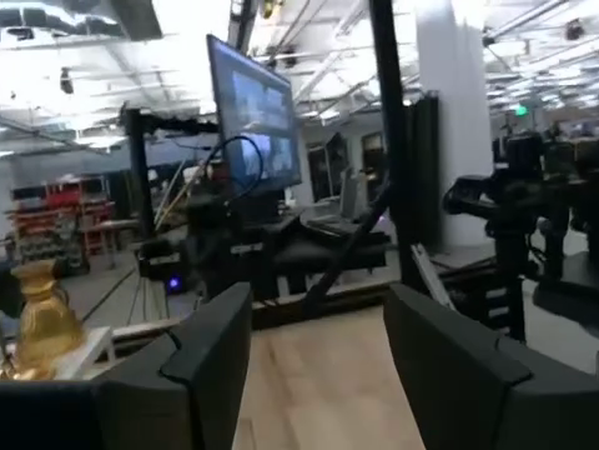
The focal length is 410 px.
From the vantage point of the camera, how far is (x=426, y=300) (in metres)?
0.094

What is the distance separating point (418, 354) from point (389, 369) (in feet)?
1.606

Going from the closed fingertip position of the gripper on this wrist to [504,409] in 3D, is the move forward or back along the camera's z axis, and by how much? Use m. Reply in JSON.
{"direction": "back", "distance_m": 0.050}

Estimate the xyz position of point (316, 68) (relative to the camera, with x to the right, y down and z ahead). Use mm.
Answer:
(189, -1814, 4700)

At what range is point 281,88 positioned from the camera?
1.361 metres

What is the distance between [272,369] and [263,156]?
2.460ft

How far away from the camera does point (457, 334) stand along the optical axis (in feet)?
0.249

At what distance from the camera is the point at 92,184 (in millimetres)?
4504

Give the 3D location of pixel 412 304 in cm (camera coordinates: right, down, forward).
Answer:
(2.5, 1.8, 9.1)

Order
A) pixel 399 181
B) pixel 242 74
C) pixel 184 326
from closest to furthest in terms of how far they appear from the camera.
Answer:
pixel 184 326, pixel 399 181, pixel 242 74

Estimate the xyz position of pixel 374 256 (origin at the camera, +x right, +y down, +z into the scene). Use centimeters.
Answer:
(16.5, 7.0, 89.6)

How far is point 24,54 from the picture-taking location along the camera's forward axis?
4225 mm

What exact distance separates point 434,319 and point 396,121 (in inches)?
27.50

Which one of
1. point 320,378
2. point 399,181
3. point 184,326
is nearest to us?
point 184,326

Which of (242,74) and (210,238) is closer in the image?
(210,238)

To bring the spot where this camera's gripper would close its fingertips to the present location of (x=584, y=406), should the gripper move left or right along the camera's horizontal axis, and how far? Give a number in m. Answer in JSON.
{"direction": "right", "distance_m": 0.027}

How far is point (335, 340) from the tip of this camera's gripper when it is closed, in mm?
567

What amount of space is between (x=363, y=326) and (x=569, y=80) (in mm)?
5493

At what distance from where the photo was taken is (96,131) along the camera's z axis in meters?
4.587

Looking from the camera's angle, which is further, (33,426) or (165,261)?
(165,261)

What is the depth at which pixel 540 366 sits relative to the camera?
0.064 metres

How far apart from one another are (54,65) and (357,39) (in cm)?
338.5

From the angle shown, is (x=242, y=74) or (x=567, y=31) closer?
(x=242, y=74)

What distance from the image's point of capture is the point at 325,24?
4.429m

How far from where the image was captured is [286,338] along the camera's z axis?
683mm

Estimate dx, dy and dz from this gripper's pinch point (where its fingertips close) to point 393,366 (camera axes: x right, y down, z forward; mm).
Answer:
(120, 170, 435)

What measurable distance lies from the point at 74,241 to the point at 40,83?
179.8 cm
